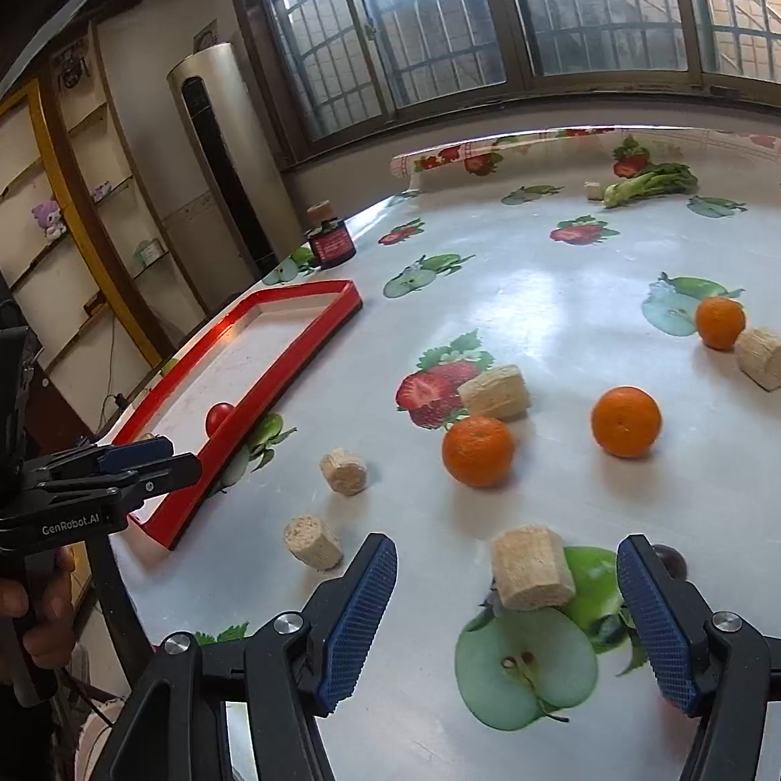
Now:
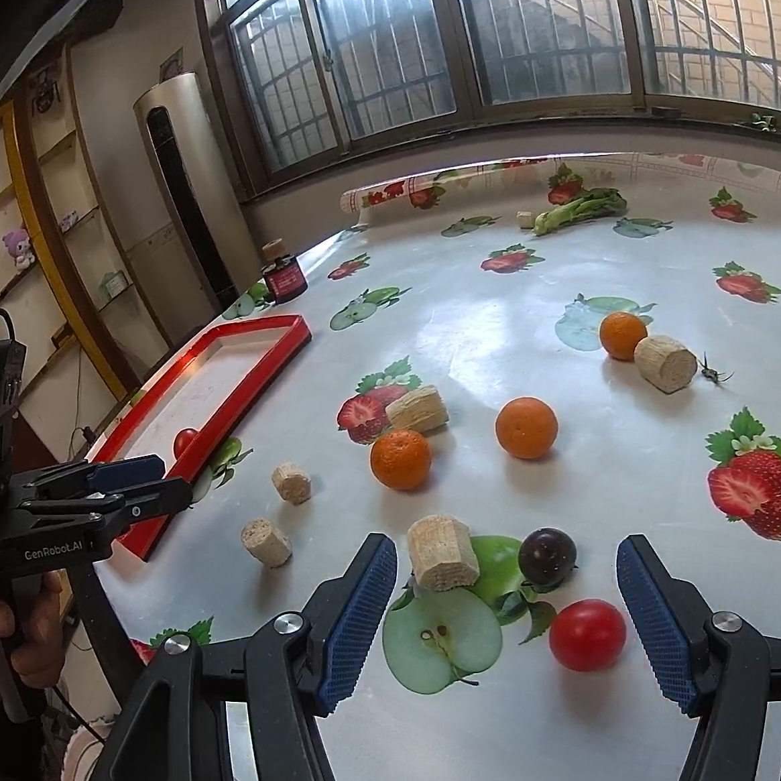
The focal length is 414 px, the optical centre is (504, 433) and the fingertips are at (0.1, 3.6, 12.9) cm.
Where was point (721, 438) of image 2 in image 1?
out of view
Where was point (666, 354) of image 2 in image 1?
[772, 349]
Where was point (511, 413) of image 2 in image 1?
[612, 404]
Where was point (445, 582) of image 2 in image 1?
[534, 603]
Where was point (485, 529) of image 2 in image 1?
[578, 539]
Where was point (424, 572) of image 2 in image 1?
[513, 593]
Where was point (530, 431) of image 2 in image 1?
[635, 427]
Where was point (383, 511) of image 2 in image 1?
[455, 512]
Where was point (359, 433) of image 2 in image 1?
[423, 415]
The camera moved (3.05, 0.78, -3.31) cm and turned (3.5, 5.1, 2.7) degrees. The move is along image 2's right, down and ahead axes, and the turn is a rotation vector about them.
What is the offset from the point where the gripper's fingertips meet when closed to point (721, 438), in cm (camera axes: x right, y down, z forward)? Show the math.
Same point in image 1: out of view, so can't triangulate
Estimated depth ≈ 22.9 cm
Right of the camera ≈ 13.3 cm
Down from the camera ≈ 0.3 cm
From the fingertips = (right, down, depth) - fingertips = (13.3, 0.3, 22.9) - (0.1, 3.6, 12.9) = (13.2, -3.3, 10.0) cm
Between the fingers? no
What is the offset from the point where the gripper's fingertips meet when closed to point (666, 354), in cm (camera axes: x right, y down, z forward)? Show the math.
Same point in image 1: (772, 349)
Lens distortion: too large to triangulate
Estimated depth ≈ 24.7 cm
Right of the camera ≈ 10.3 cm
Down from the camera ≈ -5.0 cm
From the fingertips = (right, down, depth) - fingertips = (10.3, -5.0, 24.7) - (0.1, 3.6, 12.9) = (10.2, -8.6, 11.8) cm
Between the fingers? no
